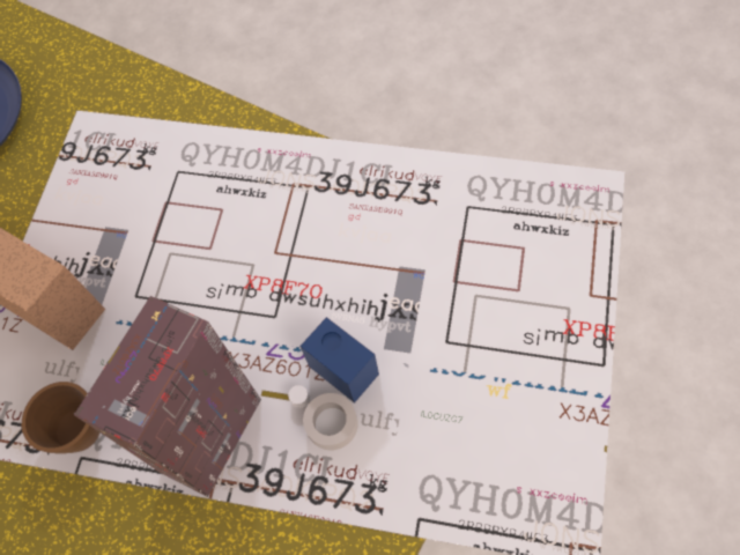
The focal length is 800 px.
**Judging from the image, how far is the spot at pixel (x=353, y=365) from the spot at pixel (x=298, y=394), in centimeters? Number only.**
7.2

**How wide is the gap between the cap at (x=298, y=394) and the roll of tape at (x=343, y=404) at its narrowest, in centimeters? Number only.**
0.6

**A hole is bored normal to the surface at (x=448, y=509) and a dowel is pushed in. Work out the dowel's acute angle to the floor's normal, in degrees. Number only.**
0

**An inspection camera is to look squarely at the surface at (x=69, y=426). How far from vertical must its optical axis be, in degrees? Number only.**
0

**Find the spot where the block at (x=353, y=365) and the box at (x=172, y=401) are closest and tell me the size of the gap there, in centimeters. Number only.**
5.6

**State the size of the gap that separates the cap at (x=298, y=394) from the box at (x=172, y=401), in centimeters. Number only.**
2.9

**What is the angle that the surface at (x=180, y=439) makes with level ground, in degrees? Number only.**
90

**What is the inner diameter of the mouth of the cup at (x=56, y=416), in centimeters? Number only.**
5.9

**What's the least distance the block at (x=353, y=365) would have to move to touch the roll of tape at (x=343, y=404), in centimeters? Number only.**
0.4

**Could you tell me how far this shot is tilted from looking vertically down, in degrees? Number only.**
26

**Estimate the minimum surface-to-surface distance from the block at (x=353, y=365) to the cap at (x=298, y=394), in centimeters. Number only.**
2.1

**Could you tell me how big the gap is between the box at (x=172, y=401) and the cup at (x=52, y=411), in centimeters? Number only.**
6.4

